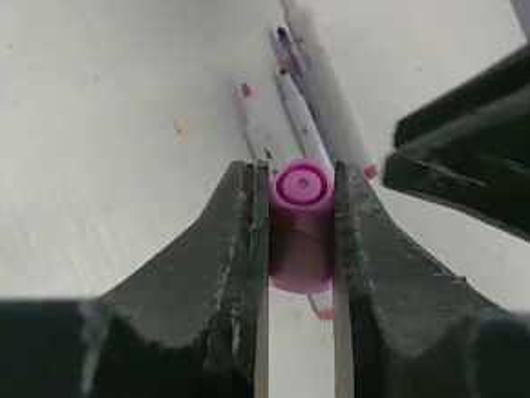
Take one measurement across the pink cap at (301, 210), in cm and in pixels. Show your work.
Actual size ≈ 2.5 cm
Opposite edges: (299, 293), (303, 161)
Size in pixels = √((303 - 299)² + (293 - 161)²) = 132 px
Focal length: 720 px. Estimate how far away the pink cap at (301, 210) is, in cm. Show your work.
Depth = focal length × actual size / size in pixels = 720 × 2.5 / 132 = 13.6 cm
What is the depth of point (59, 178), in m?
0.239
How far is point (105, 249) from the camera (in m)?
0.244
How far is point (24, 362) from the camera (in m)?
0.032
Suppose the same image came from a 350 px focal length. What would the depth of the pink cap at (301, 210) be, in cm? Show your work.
Depth = focal length × actual size / size in pixels = 350 × 2.5 / 132 = 6.6 cm
